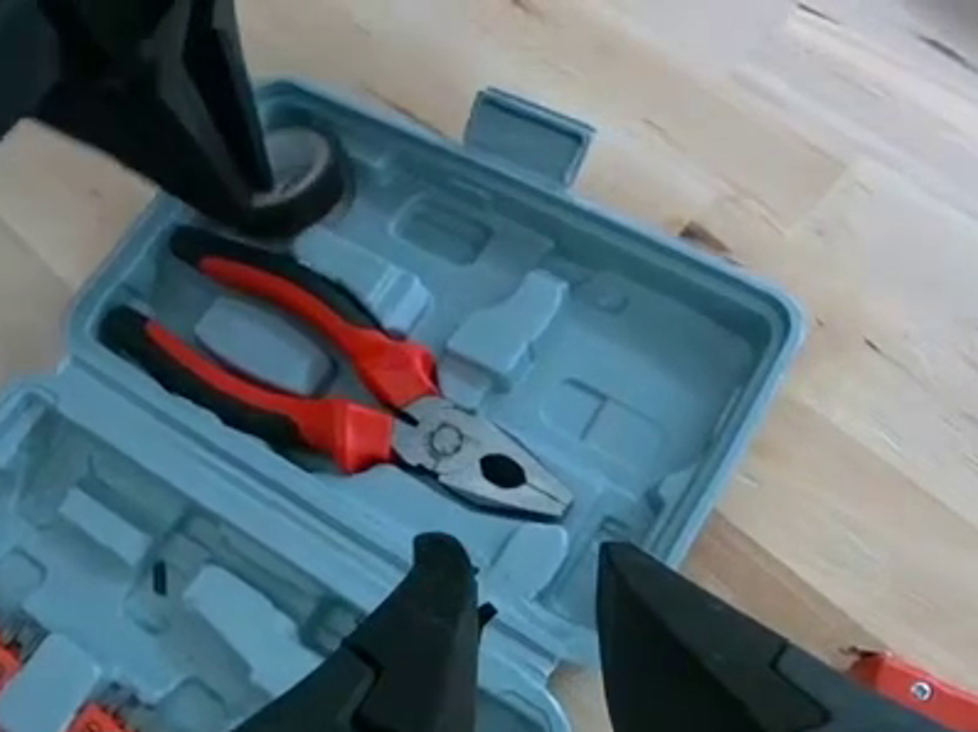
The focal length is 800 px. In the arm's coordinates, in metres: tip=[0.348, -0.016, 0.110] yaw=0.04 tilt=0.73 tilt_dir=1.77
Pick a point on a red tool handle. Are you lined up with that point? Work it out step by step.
Red tool handle: pixel (331, 427)
Going straight down, the gripper lands at: (566, 661)
Offset right in the picture: about -0.065 m
Offset up in the picture: about 0.067 m
Picture right, in the arm's axes = (cos(yaw), sin(yaw)) = (cos(0.04), sin(0.04)) = (0.999, 0.040)
Picture up, in the arm's axes = (-sin(yaw), cos(yaw)) = (-0.040, 0.999)
Move = offset right * picture right + offset up * picture up = -0.065 * (0.999, 0.040) + 0.067 * (-0.040, 0.999) = (-0.068, 0.064) m
New position = tip + move = (0.348, -0.016) + (-0.068, 0.064) = (0.280, 0.048) m
Distance to move = sqrt((-0.068)^2 + 0.064^2) = 0.093 m
Lined up (within 0.02 m)? 0.093 >= 0.02, so no
